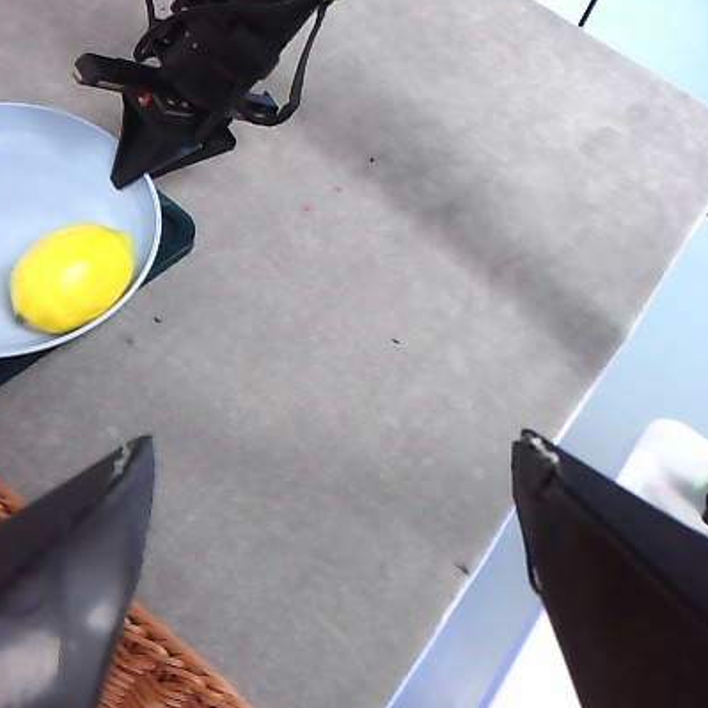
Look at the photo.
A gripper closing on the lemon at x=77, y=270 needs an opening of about 7.7 cm.
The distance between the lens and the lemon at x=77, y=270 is 48.1 cm.
